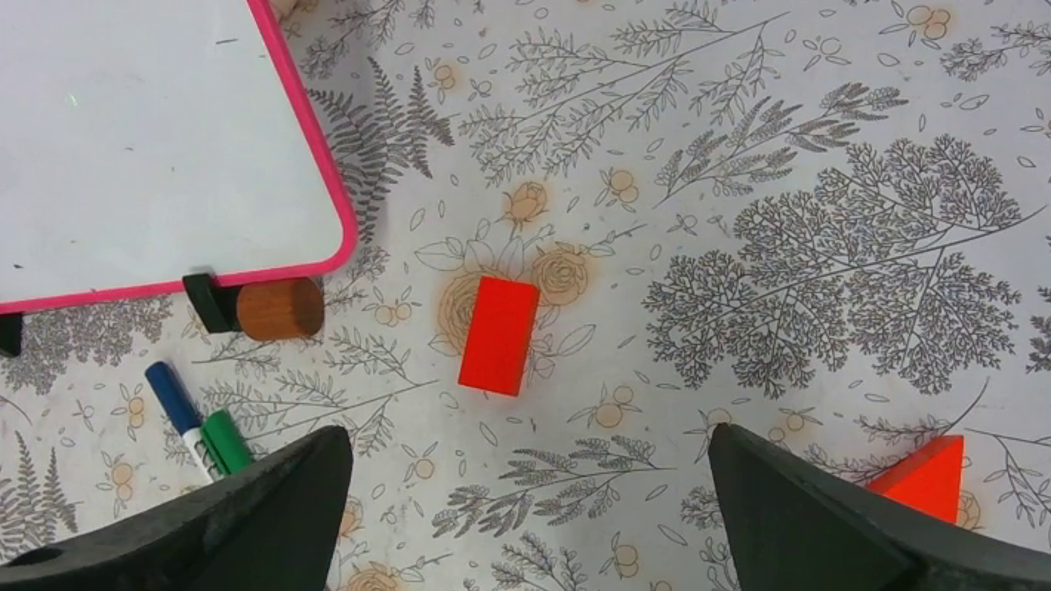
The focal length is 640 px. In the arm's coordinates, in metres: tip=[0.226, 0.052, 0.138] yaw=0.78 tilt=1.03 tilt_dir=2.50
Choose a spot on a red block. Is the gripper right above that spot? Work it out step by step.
Red block: pixel (502, 319)
Where the gripper would land: (607, 444)
Error right in the image: about -0.043 m
Error up in the image: about 0.056 m
Image right, in the arm's axes = (cos(yaw), sin(yaw)) = (cos(0.78), sin(0.78)) = (0.711, 0.703)
Image up, in the arm's axes = (-sin(yaw), cos(yaw)) = (-0.703, 0.711)
Move = error right * image right + error up * image up = -0.043 * (0.711, 0.703) + 0.056 * (-0.703, 0.711) = (-0.070, 0.010) m
Goal = tip + move = (0.226, 0.052) + (-0.070, 0.010) = (0.156, 0.062) m
Distance to move = sqrt((-0.070)^2 + 0.010^2) = 0.071 m
Lined up (within 0.02 m)? 0.071 >= 0.02, so no
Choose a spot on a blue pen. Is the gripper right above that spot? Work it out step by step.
Blue pen: pixel (163, 381)
Where the gripper would land: (607, 444)
Error right in the image: about -0.226 m
Error up in the image: about 0.033 m
Image right, in the arm's axes = (cos(yaw), sin(yaw)) = (cos(0.78), sin(0.78)) = (0.711, 0.703)
Image up, in the arm's axes = (-sin(yaw), cos(yaw)) = (-0.703, 0.711)
Move = error right * image right + error up * image up = -0.226 * (0.711, 0.703) + 0.033 * (-0.703, 0.711) = (-0.184, -0.135) m
Goal = tip + move = (0.226, 0.052) + (-0.184, -0.135) = (0.042, -0.083) m
Distance to move = sqrt((-0.184)^2 + (-0.135)^2) = 0.228 m
Lined up (within 0.02 m)? 0.228 >= 0.02, so no
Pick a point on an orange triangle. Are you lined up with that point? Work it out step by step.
Orange triangle: pixel (921, 480)
Where the gripper would land: (607, 444)
Error right in the image: about 0.117 m
Error up in the image: about -0.014 m
Image right, in the arm's axes = (cos(yaw), sin(yaw)) = (cos(0.78), sin(0.78)) = (0.711, 0.703)
Image up, in the arm's axes = (-sin(yaw), cos(yaw)) = (-0.703, 0.711)
Move = error right * image right + error up * image up = 0.117 * (0.711, 0.703) + (-0.014) * (-0.703, 0.711) = (0.093, 0.072) m
Goal = tip + move = (0.226, 0.052) + (0.093, 0.072) = (0.319, 0.124) m
Distance to move = sqrt(0.093^2 + 0.072^2) = 0.118 m
Lined up (within 0.02 m)? 0.118 >= 0.02, so no
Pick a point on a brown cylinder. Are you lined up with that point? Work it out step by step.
Brown cylinder: pixel (276, 304)
Where the gripper would land: (607, 444)
Error right in the image: about -0.147 m
Error up in the image: about 0.064 m
Image right, in the arm's axes = (cos(yaw), sin(yaw)) = (cos(0.78), sin(0.78)) = (0.711, 0.703)
Image up, in the arm's axes = (-sin(yaw), cos(yaw)) = (-0.703, 0.711)
Move = error right * image right + error up * image up = -0.147 * (0.711, 0.703) + 0.064 * (-0.703, 0.711) = (-0.150, -0.058) m
Goal = tip + move = (0.226, 0.052) + (-0.150, -0.058) = (0.076, -0.006) m
Distance to move = sqrt((-0.150)^2 + (-0.058)^2) = 0.161 m
Lined up (within 0.02 m)? 0.161 >= 0.02, so no
